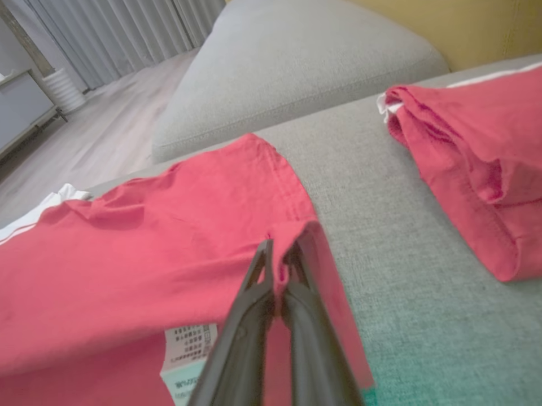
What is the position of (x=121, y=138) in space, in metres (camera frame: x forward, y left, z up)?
(1.745, 0.917, 0.396)

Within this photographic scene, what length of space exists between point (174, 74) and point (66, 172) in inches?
55.32

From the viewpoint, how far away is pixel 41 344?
13.4 cm

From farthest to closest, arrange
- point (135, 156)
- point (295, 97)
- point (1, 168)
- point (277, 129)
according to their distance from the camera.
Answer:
point (1, 168) > point (135, 156) > point (295, 97) > point (277, 129)

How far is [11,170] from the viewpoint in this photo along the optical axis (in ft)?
6.866

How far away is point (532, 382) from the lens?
3.62 inches

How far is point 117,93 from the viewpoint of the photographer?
2861 millimetres

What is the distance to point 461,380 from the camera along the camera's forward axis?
0.099 meters

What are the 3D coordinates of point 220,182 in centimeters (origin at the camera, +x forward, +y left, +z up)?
(22.1, 4.0, 1.6)

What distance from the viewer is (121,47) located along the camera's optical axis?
334.0 cm

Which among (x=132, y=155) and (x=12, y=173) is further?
(x=12, y=173)

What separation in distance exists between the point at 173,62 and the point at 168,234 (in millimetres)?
3412

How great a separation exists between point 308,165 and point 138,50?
154.28 inches

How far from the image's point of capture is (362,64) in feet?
1.497

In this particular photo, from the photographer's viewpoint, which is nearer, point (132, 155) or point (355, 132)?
point (355, 132)

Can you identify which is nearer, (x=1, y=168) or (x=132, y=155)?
(x=132, y=155)

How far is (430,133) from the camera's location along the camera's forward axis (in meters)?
0.160

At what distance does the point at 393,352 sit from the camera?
4.43 inches

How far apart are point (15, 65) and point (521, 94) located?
12.237 feet

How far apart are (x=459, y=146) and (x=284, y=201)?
103 millimetres

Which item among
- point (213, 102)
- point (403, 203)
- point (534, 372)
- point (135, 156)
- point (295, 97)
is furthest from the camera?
point (135, 156)

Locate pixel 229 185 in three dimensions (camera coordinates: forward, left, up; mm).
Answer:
(216, 32, 13)

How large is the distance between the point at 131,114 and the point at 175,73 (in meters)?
0.769
